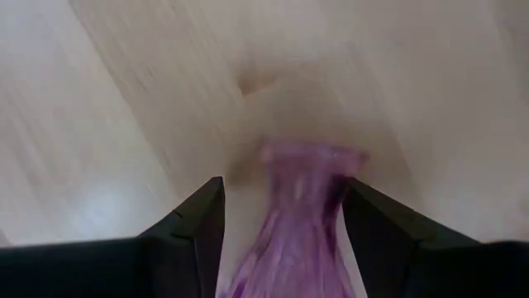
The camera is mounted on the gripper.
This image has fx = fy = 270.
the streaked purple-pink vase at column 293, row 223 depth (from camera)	119 mm
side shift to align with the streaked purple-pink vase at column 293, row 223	3 mm right
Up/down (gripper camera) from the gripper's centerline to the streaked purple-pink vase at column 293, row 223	Down
